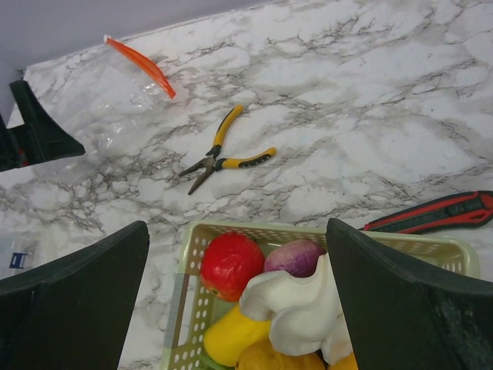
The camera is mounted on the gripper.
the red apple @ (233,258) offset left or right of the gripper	Left by 0.010 m.
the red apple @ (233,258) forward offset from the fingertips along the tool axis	0.076 m.
